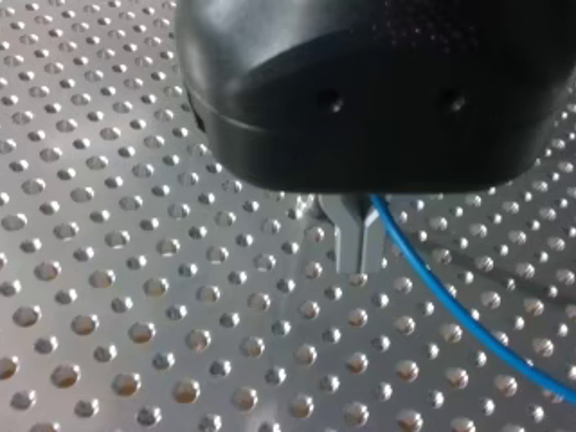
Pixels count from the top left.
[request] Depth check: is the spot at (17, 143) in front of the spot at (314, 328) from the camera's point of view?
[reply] no
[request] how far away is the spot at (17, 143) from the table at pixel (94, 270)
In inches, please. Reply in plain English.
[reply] It's about 3.1 in.
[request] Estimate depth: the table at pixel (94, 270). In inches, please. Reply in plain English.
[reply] The camera is 8.5 in from the table at pixel (94, 270).
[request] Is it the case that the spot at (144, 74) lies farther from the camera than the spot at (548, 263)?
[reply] yes
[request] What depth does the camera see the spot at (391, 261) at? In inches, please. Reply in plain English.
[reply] About 9.5 in.
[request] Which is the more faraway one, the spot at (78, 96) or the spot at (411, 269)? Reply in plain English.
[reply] The spot at (78, 96), by depth.
